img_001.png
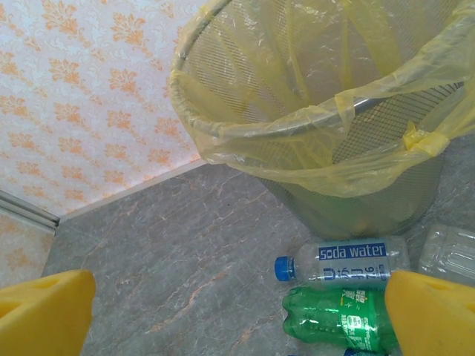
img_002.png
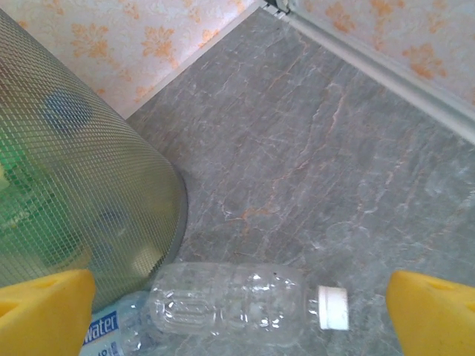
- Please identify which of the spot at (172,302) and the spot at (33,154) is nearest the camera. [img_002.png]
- the spot at (33,154)
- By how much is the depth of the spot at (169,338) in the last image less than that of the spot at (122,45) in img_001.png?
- 17.0 centimetres
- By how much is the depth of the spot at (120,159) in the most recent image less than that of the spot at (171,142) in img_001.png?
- 39.0 centimetres
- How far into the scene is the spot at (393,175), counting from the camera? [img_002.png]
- 27.5 centimetres
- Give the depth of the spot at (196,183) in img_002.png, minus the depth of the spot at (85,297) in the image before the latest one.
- 26.9 centimetres
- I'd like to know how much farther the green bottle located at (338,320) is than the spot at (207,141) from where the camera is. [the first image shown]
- 8.6 centimetres
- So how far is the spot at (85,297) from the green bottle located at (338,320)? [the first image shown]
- 29.1 centimetres
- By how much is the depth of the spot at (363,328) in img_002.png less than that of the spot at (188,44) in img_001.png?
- 7.6 centimetres
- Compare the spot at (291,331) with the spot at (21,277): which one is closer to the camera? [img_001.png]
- the spot at (291,331)
